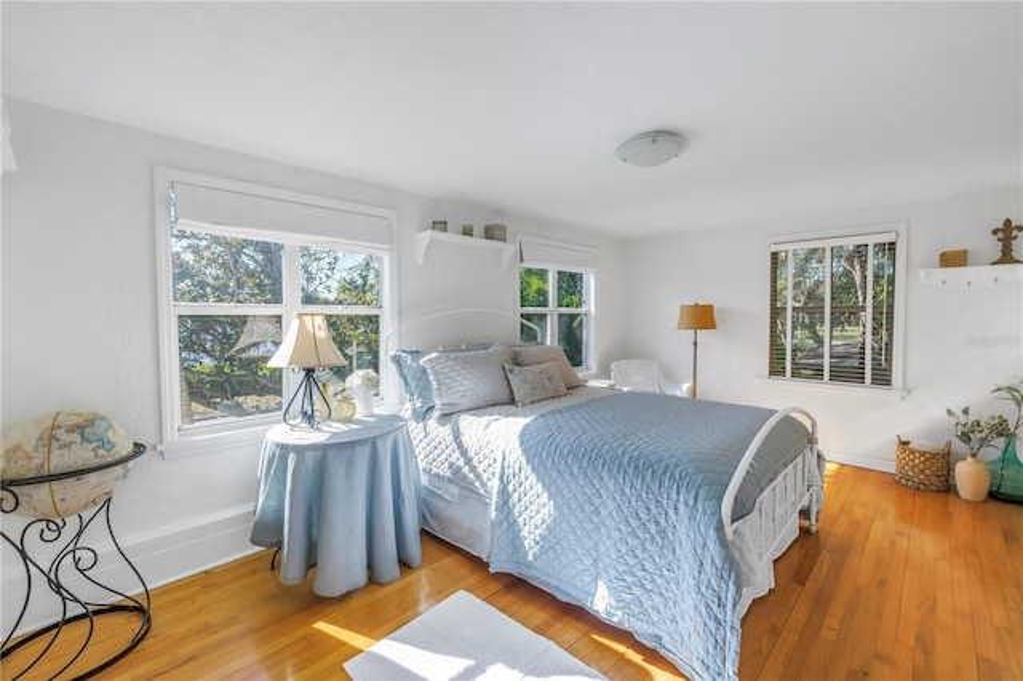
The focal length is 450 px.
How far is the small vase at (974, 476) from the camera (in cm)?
320.5
